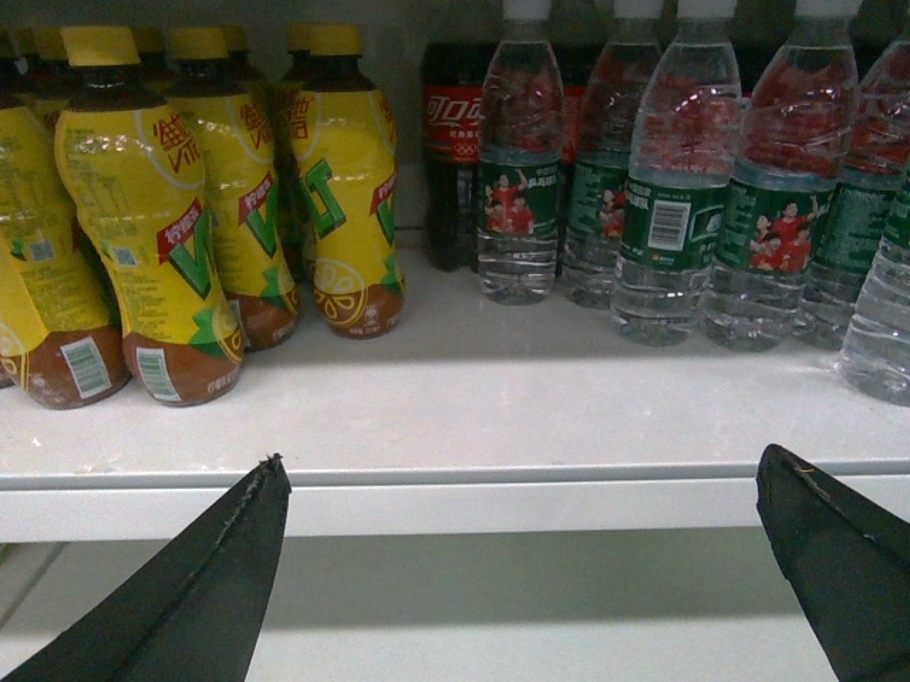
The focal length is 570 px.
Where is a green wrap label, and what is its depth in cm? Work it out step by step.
Pixel: (671, 230)
Edge pixels: (625, 219), (719, 231)
Apparent size = √((719 − 625)² + (231 − 219)²) = 95 px
Actual size ≈ 6.0 cm
Distance from the camera = focal length × actual size ÷ apparent size = 570 × 6.0 ÷ 95 = 36.0 cm
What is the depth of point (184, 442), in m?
0.323
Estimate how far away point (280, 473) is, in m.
0.100
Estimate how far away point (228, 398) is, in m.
0.360
